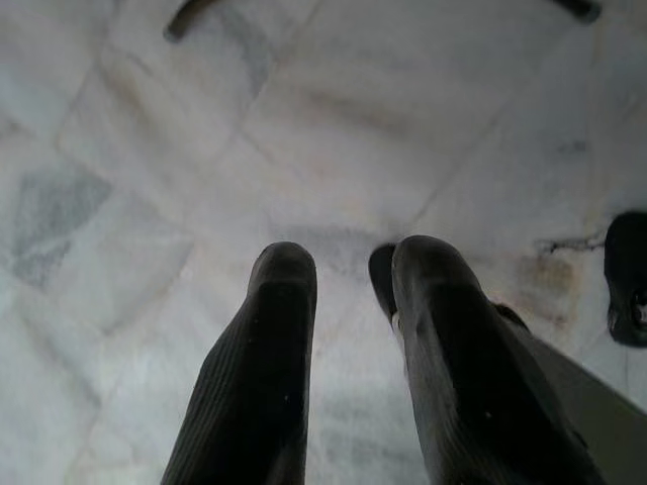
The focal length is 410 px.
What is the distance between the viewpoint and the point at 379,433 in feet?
2.187

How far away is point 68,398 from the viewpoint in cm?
73.8

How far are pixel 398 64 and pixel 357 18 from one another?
0.311 feet

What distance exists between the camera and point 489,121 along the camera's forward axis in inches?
23.72

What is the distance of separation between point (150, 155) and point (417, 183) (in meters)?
0.441

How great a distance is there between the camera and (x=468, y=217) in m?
0.621

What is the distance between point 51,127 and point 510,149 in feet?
2.506

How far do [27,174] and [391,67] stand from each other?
2.144 feet

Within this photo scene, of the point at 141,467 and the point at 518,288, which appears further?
the point at 141,467

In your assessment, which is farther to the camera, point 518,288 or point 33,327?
point 33,327

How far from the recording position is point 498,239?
0.619 meters

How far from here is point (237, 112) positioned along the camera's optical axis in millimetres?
654

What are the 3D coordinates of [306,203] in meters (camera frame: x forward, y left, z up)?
(0.650, 0.031, 0.067)

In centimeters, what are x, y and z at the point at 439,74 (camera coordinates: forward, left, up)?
(60.6, -16.8, 25.7)

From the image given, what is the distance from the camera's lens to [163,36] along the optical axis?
2.182 ft

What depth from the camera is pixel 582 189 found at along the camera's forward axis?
1.952ft

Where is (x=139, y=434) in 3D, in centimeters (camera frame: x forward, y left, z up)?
(72.6, 33.3, -33.5)

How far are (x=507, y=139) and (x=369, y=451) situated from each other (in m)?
0.537

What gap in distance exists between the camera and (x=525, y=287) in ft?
2.038

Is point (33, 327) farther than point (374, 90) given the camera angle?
Yes

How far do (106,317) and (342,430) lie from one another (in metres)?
0.451
